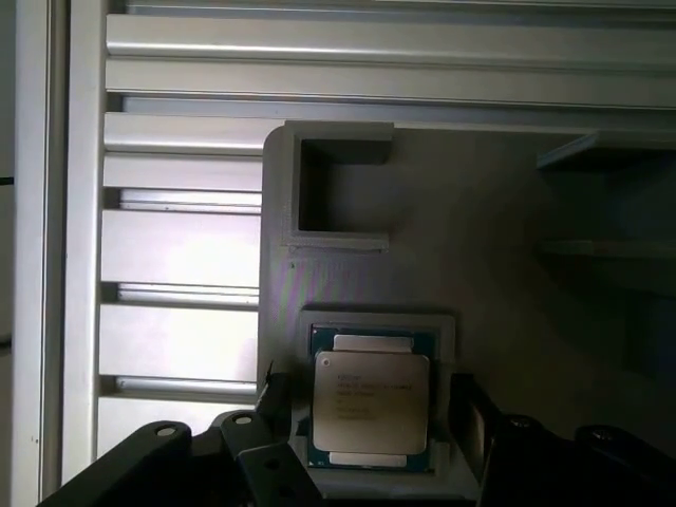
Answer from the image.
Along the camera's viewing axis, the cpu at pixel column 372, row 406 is 15 cm out.
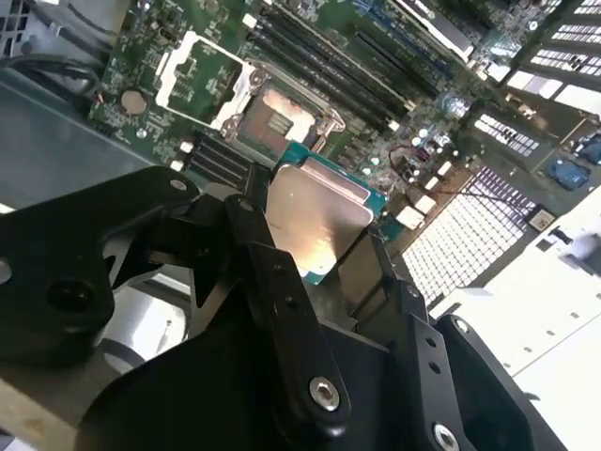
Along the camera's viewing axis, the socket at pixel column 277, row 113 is 33 cm out.
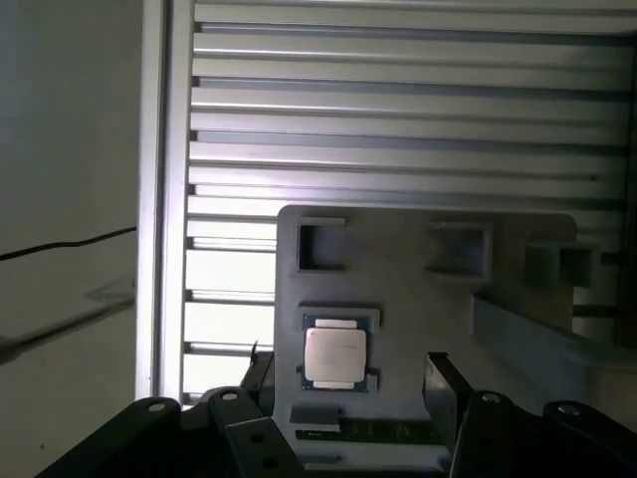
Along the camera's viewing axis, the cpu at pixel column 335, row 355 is 27 cm out.
